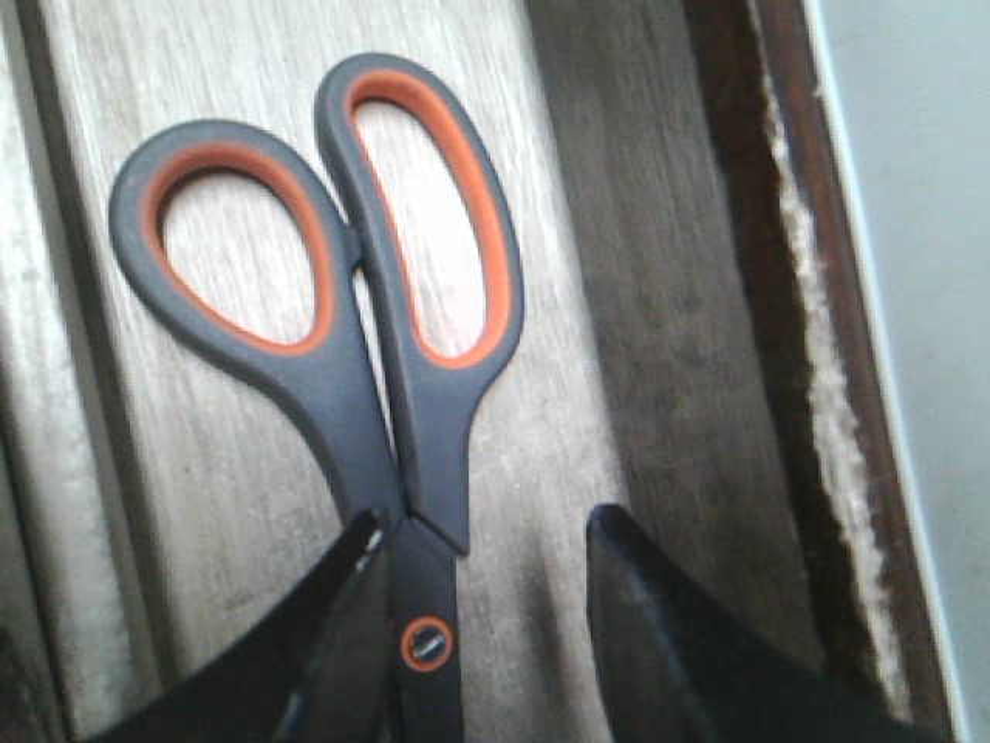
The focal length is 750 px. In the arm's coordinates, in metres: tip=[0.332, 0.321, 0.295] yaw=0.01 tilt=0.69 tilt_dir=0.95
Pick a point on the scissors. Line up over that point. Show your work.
Scissors: at (317, 378)
Spot straight below the gripper: (429, 550)
Error right in the image: about -0.023 m
Error up in the image: about 0.032 m
Image right, in the arm's axes = (cos(yaw), sin(yaw)) = (cos(0.01), sin(0.01)) = (1.000, 0.010)
Image up, in the arm's axes = (-sin(yaw), cos(yaw)) = (-0.010, 1.000)
Move = error right * image right + error up * image up = -0.023 * (1.000, 0.010) + 0.032 * (-0.010, 1.000) = (-0.023, 0.032) m
Target = tip + move = (0.332, 0.321) + (-0.023, 0.032) = (0.309, 0.353) m
Length of the move = sqrt((-0.023)^2 + 0.032^2) = 0.039 m
Lined up before the move (within 0.02 m)? 0.039 >= 0.02, so no
